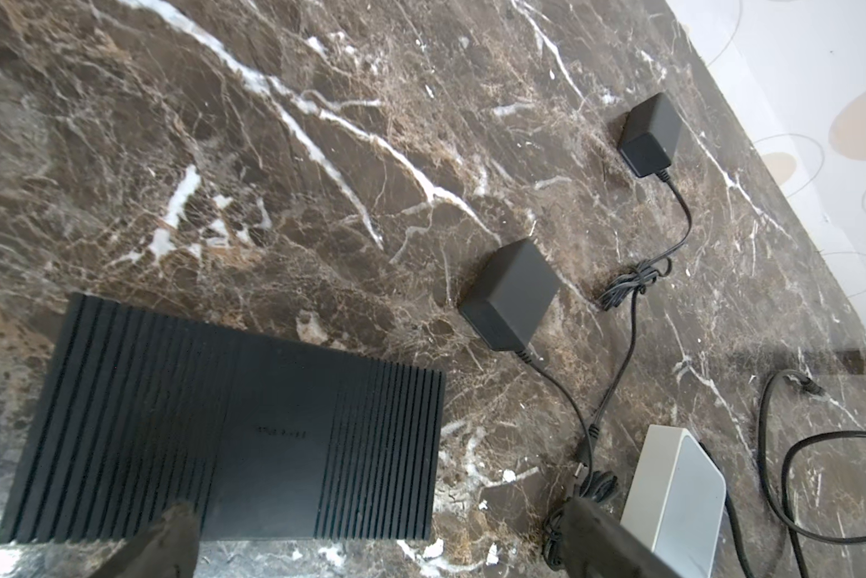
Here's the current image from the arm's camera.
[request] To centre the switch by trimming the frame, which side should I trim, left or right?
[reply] Right.
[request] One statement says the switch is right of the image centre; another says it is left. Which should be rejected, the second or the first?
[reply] The first.
